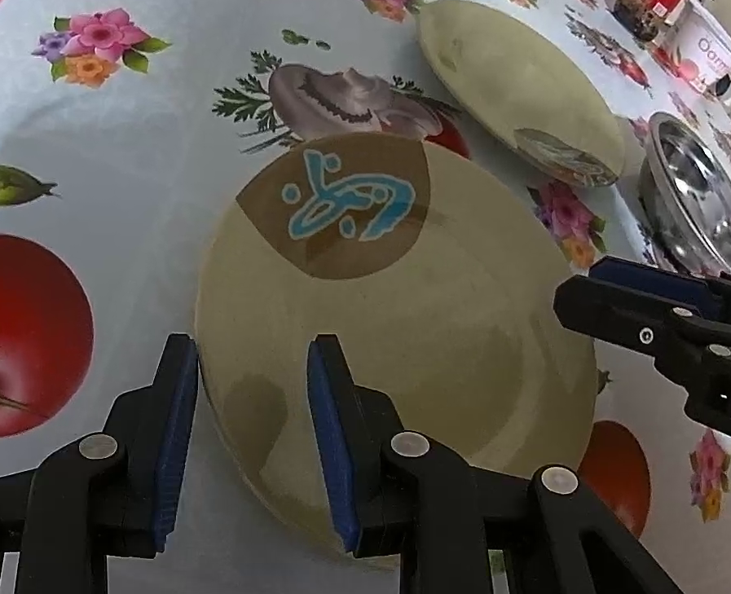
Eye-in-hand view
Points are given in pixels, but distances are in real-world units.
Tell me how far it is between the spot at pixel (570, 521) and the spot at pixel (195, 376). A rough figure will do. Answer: 8 cm
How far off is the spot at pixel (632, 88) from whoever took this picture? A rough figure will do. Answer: 39 cm
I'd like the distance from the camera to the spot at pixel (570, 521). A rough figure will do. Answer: 7 cm
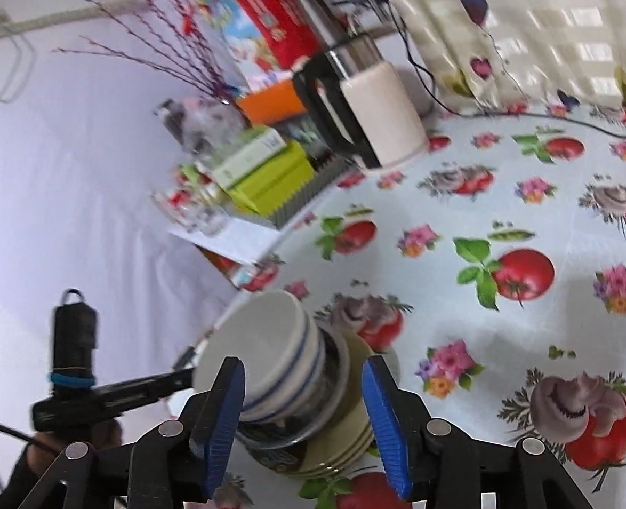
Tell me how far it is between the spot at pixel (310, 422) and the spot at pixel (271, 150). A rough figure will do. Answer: 50 cm
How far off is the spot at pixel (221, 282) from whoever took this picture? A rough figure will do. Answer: 130 cm
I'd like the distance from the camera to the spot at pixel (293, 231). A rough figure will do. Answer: 57 cm
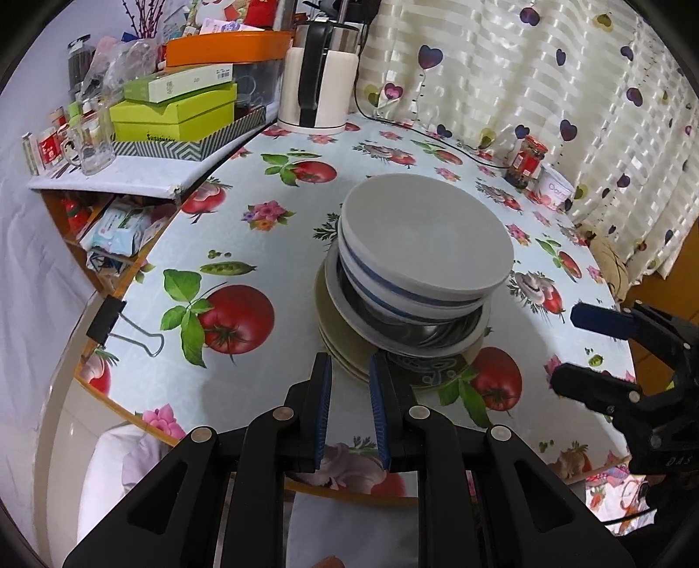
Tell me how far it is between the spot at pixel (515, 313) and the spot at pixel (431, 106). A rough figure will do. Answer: 56 cm
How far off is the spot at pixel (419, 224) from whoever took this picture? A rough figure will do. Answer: 15 cm
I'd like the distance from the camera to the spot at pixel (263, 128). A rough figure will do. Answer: 48 cm
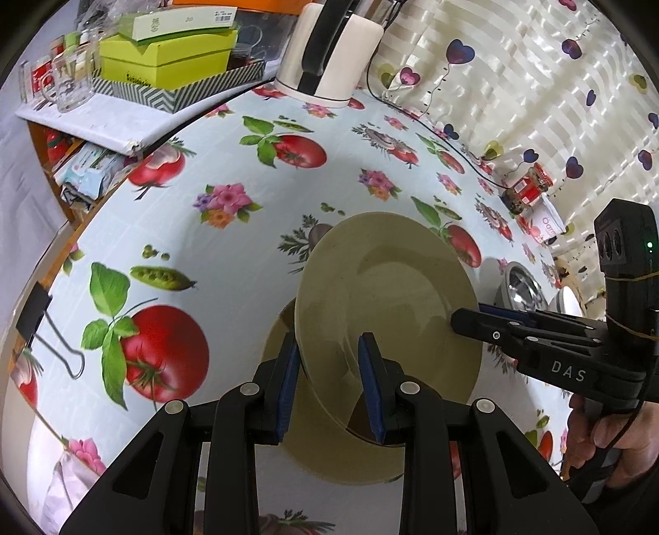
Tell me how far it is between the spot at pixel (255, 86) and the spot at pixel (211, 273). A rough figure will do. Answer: 41 cm
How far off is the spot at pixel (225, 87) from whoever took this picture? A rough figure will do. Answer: 30 cm
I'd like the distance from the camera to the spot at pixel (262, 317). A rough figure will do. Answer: 17 cm
